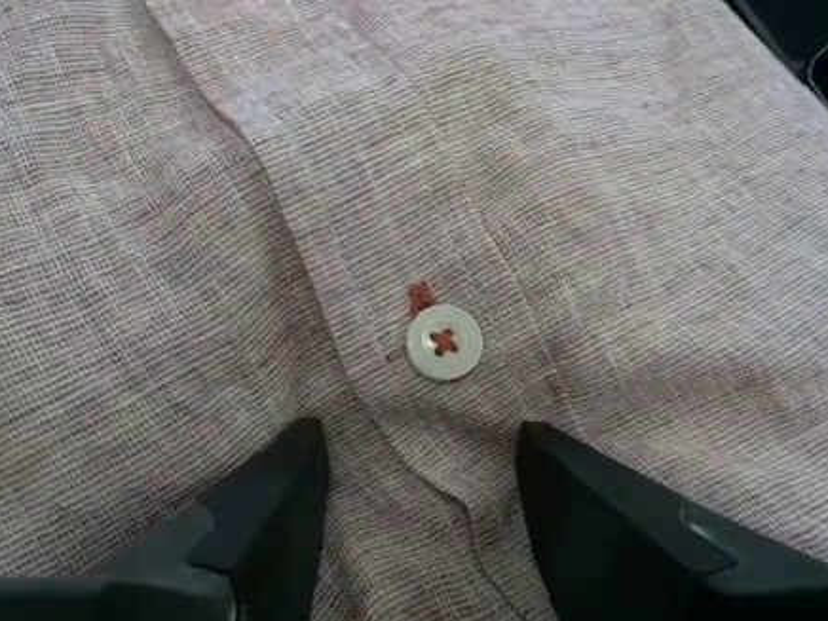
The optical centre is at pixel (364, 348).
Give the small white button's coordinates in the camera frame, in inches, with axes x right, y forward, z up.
(0.5, 4.2, 0.0)
